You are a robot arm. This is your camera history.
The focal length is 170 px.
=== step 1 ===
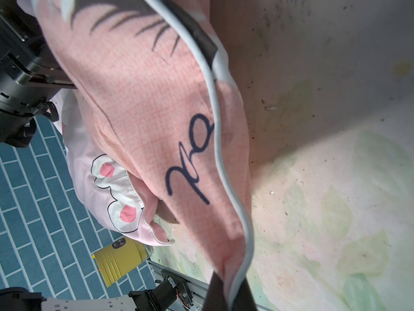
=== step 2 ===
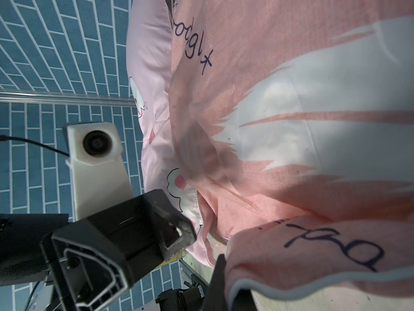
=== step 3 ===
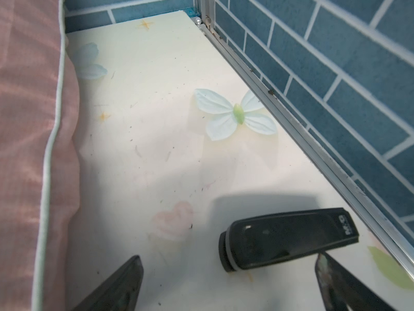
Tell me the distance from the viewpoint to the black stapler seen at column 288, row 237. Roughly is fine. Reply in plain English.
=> About 0.11 metres.
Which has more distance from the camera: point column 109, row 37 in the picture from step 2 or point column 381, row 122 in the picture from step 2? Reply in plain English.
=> Point column 109, row 37 in the picture from step 2.
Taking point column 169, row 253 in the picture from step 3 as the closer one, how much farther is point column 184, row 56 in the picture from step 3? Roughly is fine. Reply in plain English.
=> 0.13 metres behind.
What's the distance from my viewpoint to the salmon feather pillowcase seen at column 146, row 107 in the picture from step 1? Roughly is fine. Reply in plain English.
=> That's 0.09 metres.
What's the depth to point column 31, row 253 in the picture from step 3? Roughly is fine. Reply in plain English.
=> That's 0.10 metres.
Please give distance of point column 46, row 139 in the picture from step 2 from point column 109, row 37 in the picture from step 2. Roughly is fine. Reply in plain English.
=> It's about 0.46 metres.
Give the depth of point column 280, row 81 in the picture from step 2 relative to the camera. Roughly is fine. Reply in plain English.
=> The depth is 0.10 metres.
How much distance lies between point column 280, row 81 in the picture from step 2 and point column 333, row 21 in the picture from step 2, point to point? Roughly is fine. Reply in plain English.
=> They're about 0.03 metres apart.
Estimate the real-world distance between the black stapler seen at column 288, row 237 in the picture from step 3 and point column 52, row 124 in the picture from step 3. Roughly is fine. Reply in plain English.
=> About 0.19 metres apart.
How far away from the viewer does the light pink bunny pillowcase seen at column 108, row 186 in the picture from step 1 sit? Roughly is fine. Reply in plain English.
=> That's 0.35 metres.
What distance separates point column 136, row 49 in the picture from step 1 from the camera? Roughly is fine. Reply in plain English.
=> Depth: 0.08 metres.
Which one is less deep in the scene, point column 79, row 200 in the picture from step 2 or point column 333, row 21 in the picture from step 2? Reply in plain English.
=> Pretty sure it's point column 333, row 21 in the picture from step 2.
